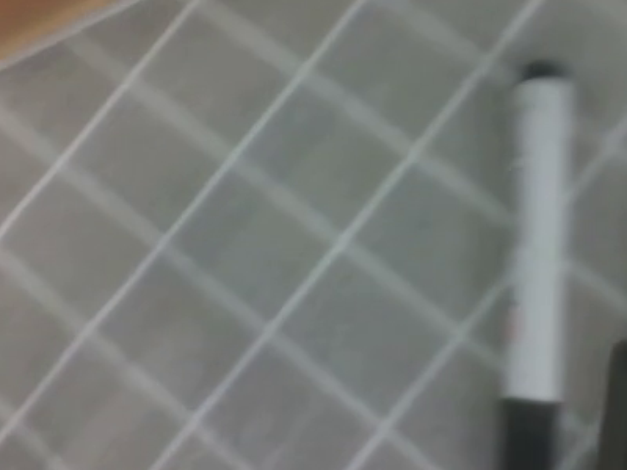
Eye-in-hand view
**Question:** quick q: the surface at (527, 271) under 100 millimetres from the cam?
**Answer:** No.

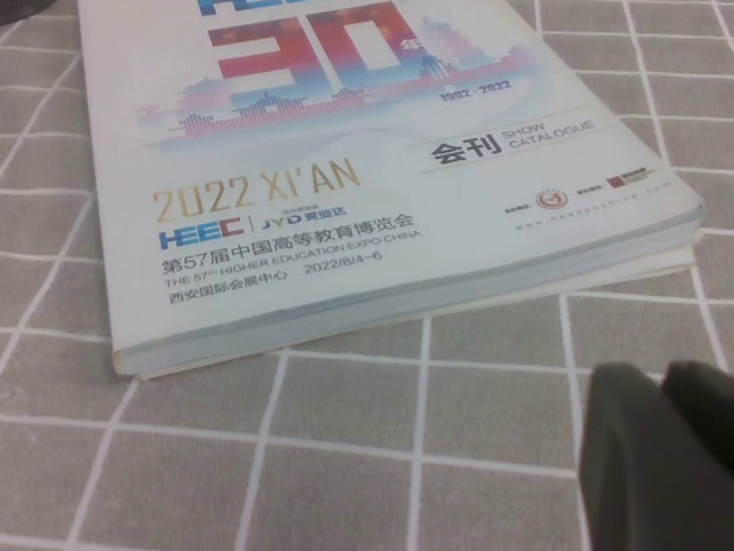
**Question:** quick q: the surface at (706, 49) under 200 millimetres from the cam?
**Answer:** No.

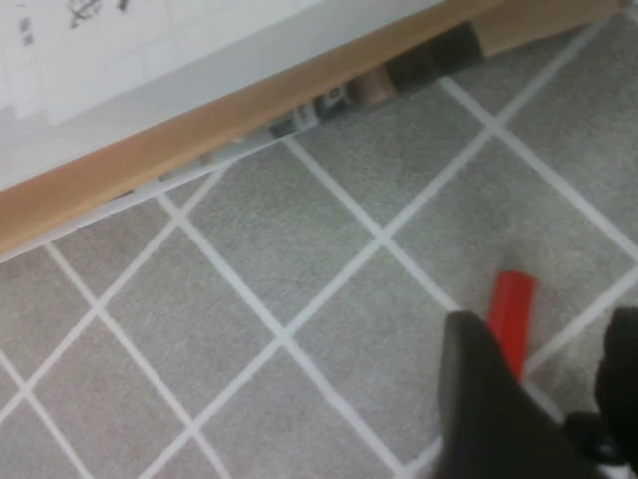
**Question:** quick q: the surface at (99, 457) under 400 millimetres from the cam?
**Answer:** Yes.

